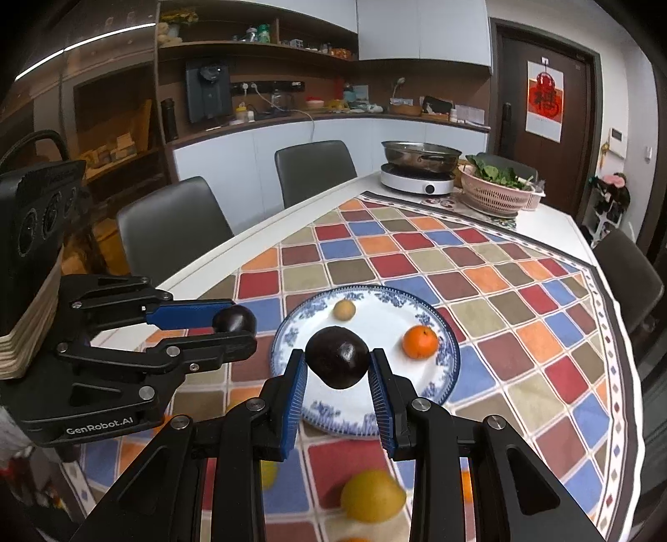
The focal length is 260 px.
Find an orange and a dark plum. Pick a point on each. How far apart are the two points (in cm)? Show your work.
Orange: at (420, 341), depth ~ 26.7 cm
Dark plum: at (337, 354), depth ~ 10.9 cm
Gap across the image ~ 9.6 cm
Depth gap = 26.7 - 10.9 = 15.8 cm
Straight-line distance = sqrt(gap across the image**2 + depth gap**2) = sqrt(9.6**2 + 15.8**2) = 18.5 cm
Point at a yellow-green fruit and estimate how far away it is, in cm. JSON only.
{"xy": [374, 497], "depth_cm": 13.6}
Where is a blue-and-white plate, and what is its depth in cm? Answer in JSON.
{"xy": [385, 311], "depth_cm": 34.1}
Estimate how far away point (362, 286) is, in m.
0.372
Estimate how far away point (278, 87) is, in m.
1.301
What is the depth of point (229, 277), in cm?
42.5
